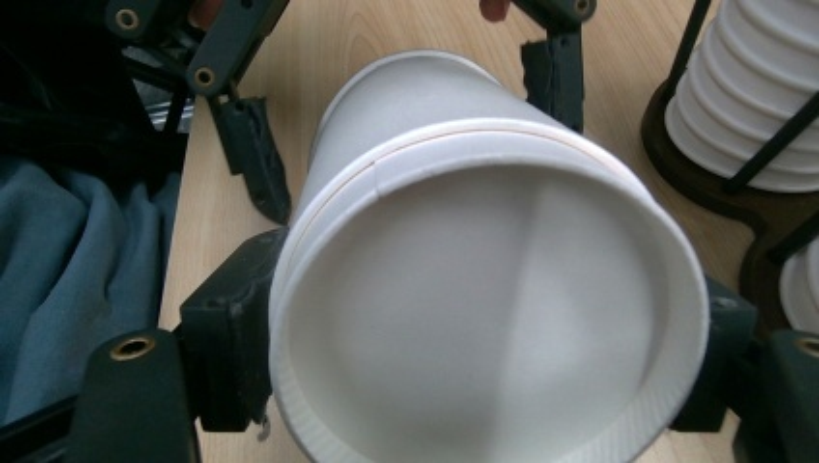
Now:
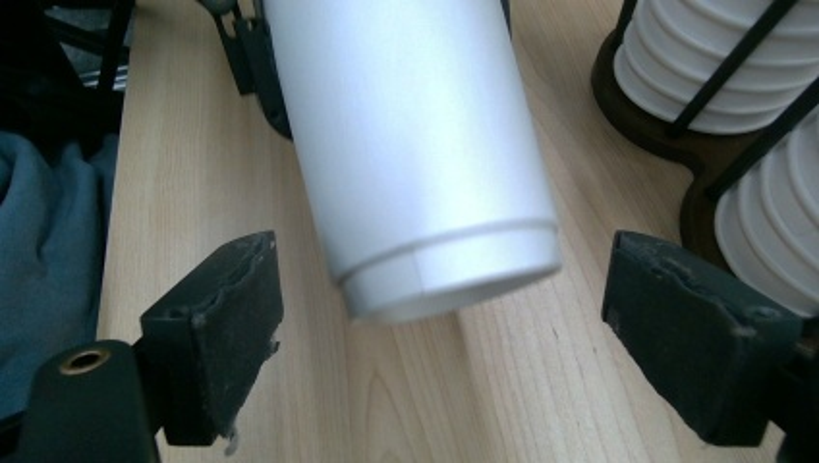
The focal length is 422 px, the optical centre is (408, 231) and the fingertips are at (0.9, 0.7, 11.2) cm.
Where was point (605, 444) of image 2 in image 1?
out of view
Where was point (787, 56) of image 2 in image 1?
out of view
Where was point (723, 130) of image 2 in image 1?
[787, 188]
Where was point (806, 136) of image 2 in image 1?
out of view
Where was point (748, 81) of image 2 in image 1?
[813, 142]
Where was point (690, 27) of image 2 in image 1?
[749, 87]
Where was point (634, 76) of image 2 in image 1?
[686, 129]
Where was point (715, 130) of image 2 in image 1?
[778, 188]
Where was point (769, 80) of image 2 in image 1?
out of view
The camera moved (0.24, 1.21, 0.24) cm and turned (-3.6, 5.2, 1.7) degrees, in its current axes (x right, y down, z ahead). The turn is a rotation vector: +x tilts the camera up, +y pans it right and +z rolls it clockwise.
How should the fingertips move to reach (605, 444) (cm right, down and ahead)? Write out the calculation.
Match in image 1: out of view, so can't triangulate
Depth by eye ≈ 16.3 cm
Right of the camera ≈ 7.7 cm
Down from the camera ≈ 8.4 cm
From the fingertips = (right, down, depth) - fingertips = (7.7, 8.4, 16.3) - (0.9, 0.7, 11.2) = (6.8, 7.7, 5.1) cm
Between the fingers? no
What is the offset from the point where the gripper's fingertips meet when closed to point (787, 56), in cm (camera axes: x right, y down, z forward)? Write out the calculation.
Match in image 1: out of view, so can't triangulate
Depth by eye ≈ 16.4 cm
Right of the camera ≈ 14.9 cm
Down from the camera ≈ -6.8 cm
From the fingertips = (right, down, depth) - fingertips = (14.9, -6.8, 16.4) - (0.9, 0.7, 11.2) = (14.0, -7.5, 5.2) cm
Between the fingers? no
